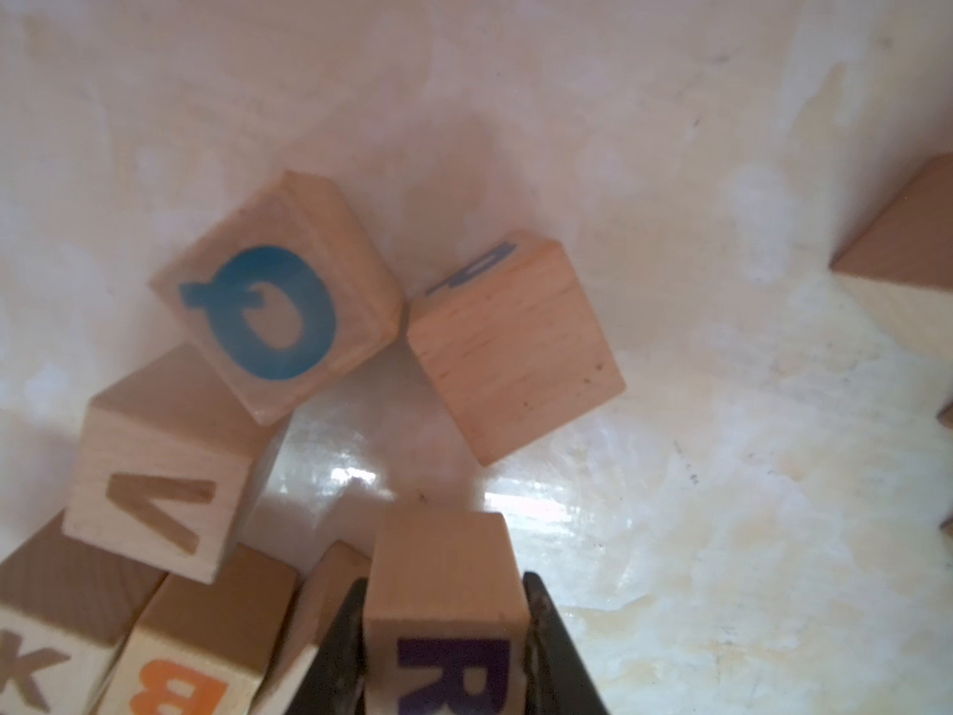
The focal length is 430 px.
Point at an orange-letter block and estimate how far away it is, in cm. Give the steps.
Position in the image: (186, 677)
Endpoints: (141, 618), (264, 674)
Apparent size = sqrt((264 - 141)^2 + (674 - 618)^2) = 135 px
True size: about 2.8 cm
Depth = focal length * true size / apparent size = 430 * 2.8 / 135 = 8.9 cm
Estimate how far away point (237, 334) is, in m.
0.071
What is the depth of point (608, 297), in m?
0.100
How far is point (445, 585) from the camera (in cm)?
8.1
